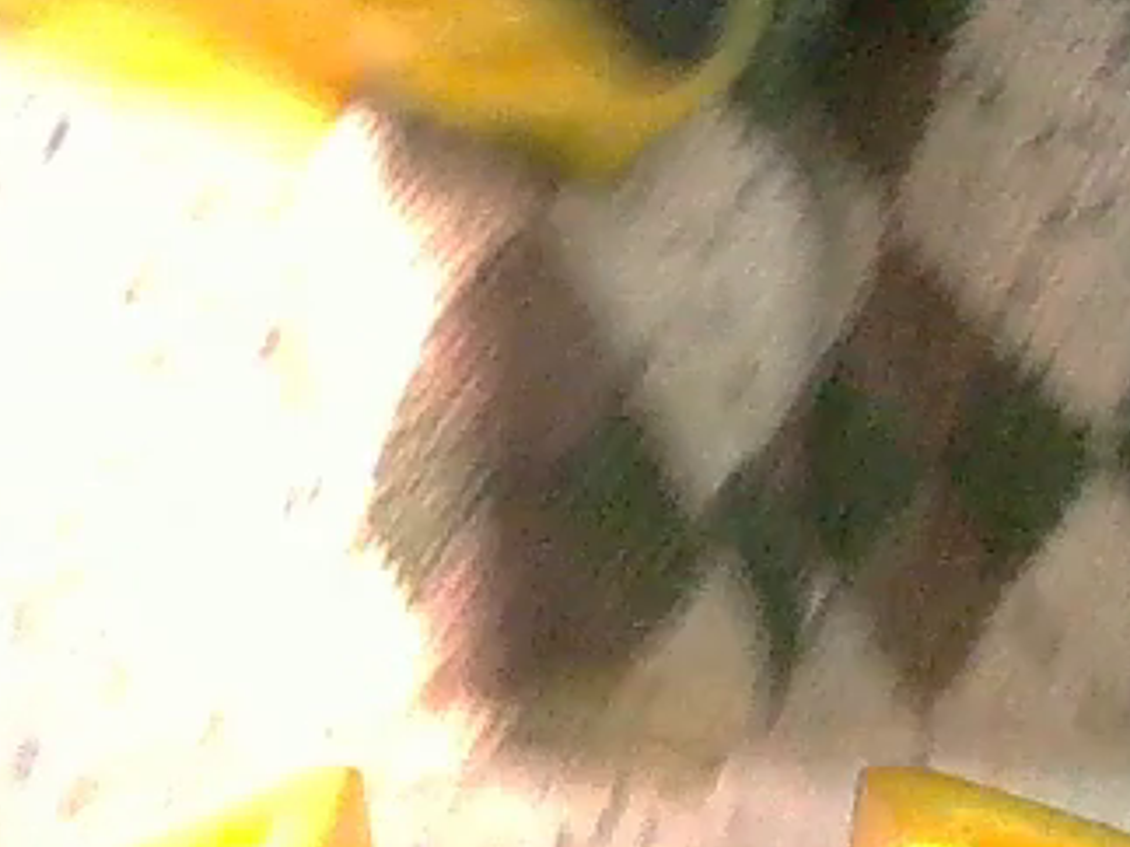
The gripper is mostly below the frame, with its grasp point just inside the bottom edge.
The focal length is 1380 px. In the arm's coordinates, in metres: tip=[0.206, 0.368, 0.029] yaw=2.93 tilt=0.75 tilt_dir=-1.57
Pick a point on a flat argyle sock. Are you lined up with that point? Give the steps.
Flat argyle sock: pixel (1044, 320)
Spot straight below the gripper: (656, 820)
Offset right in the picture ≈ 0.033 m
Offset up in the picture ≈ 0.039 m
Picture right, in the arm's axes = (cos(yaw), sin(yaw)) = (cos(2.93), sin(2.93)) = (-0.978, 0.210)
Picture up, in the arm's axes = (-sin(yaw), cos(yaw)) = (-0.210, -0.978)
Move = offset right × picture right + offset up × picture up = 0.033 × (-0.978, 0.210) + 0.039 × (-0.210, -0.978) = (-0.040, -0.031) m
Target = tip + move = (0.206, 0.368) + (-0.040, -0.031) = (0.166, 0.337) m
Length of the move = √((-0.040)² + (-0.031)²) = 0.051 m
Lined up (within 0.02 m)? 0.051 ≥ 0.02, so no
